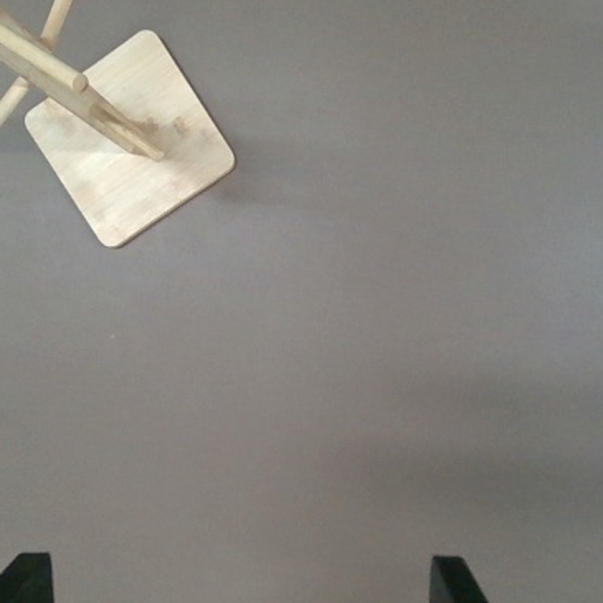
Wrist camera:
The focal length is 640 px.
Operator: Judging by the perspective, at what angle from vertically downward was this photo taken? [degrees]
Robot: 2
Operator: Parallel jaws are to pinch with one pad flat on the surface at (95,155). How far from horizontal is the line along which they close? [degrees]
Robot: 89
